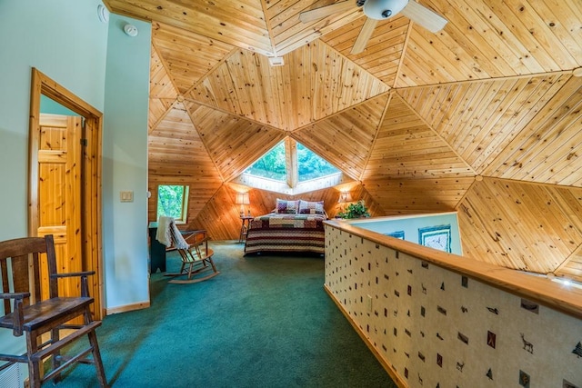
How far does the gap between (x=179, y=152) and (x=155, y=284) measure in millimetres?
2702

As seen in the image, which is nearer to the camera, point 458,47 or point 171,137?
point 458,47

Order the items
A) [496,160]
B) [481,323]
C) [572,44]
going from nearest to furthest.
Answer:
1. [481,323]
2. [572,44]
3. [496,160]

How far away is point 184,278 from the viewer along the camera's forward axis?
3.69 m

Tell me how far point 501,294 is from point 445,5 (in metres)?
2.54

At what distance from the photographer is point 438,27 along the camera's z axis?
1.99 metres

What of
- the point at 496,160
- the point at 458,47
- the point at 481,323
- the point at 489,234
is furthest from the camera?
the point at 489,234

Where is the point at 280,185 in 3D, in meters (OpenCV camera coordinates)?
(-0.32, -0.25, 7.52)

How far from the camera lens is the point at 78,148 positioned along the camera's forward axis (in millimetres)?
2373

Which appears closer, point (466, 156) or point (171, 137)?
point (466, 156)

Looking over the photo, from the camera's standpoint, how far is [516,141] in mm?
3127

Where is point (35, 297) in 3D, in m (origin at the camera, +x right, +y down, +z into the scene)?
(-1.59, 0.65, 1.55)

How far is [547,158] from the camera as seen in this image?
10.00 feet

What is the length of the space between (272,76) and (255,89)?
0.40m

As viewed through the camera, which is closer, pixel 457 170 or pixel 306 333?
pixel 306 333

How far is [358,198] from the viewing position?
6.50 meters

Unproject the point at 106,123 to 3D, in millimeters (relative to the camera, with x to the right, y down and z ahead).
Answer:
(-1873, -722, 2535)

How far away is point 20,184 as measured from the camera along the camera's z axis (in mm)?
1559

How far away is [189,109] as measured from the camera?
4.26 m

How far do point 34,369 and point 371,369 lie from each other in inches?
75.8

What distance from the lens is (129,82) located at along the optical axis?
2621 mm

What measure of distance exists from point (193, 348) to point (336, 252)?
1676 millimetres

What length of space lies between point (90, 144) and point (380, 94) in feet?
11.9
